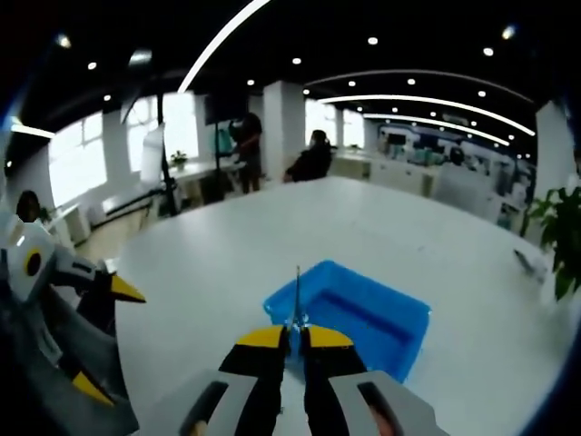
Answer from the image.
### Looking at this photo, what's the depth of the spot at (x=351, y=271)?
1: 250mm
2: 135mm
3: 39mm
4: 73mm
1

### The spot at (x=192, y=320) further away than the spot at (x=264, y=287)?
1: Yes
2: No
2

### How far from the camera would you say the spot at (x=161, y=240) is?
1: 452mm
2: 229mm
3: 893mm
1

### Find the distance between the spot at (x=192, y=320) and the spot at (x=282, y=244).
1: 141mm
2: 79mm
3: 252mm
3

